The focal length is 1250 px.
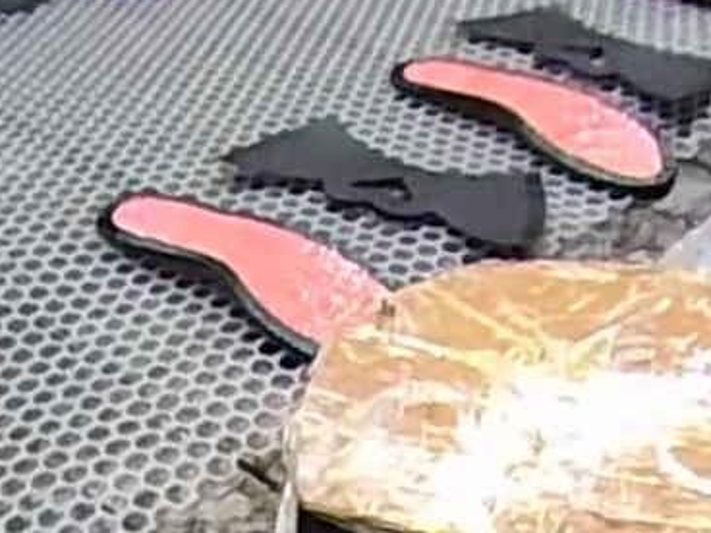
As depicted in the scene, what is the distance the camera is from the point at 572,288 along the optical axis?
0.55 metres

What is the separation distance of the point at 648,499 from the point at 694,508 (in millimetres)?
16

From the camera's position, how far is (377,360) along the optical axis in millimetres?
507

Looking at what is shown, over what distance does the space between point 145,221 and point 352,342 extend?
26.8 cm

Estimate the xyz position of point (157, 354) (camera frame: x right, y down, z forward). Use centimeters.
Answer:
(-10.5, 4.7, 65.8)

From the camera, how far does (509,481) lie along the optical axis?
44.7 cm

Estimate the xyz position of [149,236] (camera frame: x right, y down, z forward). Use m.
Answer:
(-0.122, -0.018, 0.735)

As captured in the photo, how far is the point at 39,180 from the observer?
821 millimetres

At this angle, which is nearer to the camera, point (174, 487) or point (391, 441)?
point (391, 441)

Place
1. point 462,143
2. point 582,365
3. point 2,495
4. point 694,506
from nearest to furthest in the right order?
1. point 694,506
2. point 582,365
3. point 2,495
4. point 462,143

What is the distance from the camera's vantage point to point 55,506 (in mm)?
567

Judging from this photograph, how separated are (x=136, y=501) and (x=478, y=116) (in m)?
0.41

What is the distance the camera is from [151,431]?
60.7 cm

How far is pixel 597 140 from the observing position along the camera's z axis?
2.699ft

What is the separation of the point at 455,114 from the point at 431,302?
36.8cm

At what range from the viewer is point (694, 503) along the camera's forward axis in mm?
438

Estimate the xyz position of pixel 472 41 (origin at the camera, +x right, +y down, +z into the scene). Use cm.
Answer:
(8.6, -16.7, 95.2)

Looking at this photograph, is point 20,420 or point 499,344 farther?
point 20,420

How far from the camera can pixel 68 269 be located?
2.369 feet

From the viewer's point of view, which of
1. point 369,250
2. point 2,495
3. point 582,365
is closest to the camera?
point 582,365

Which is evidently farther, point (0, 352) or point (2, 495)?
point (0, 352)

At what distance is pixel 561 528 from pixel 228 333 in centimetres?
27.9

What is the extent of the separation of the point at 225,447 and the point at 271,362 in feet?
0.20
